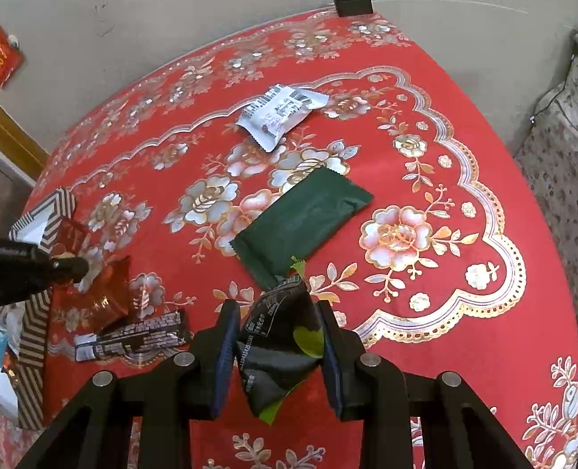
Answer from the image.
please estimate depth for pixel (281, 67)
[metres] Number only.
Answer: 0.314
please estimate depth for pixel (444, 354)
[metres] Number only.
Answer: 0.126
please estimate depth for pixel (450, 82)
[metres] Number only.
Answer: 0.225
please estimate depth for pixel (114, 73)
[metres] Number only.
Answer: 0.484
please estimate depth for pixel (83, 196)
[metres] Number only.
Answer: 0.314
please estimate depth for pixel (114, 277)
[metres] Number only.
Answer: 0.195
